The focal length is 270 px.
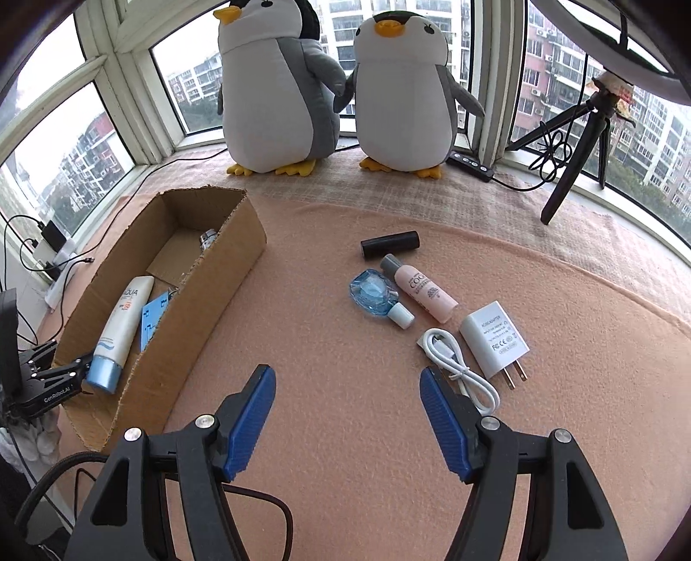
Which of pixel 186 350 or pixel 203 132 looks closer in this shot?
pixel 186 350

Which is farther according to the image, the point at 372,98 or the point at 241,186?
the point at 241,186

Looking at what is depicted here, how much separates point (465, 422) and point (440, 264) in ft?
0.569

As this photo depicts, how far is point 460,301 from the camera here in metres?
0.205

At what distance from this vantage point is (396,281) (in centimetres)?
21.0

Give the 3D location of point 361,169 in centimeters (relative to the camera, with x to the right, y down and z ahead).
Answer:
(2.0, -17.1, 32.0)

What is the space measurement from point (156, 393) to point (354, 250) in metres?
0.211

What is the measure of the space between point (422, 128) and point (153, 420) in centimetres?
38.0

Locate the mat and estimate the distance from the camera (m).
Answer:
(346, 432), 0.165 m

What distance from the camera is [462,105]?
0.219 m

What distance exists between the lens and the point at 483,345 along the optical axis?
6.44 inches

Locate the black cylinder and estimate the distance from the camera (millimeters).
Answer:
(391, 244), 227 millimeters

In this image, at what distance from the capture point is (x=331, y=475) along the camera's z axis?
15.0 centimetres

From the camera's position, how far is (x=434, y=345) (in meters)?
0.179

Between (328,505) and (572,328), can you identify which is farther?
(572,328)

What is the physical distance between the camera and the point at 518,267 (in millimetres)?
214

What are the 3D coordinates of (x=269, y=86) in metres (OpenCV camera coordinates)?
(-0.092, -0.255, 0.232)

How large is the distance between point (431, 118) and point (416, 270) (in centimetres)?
17.8

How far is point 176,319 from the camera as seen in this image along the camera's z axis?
0.164m
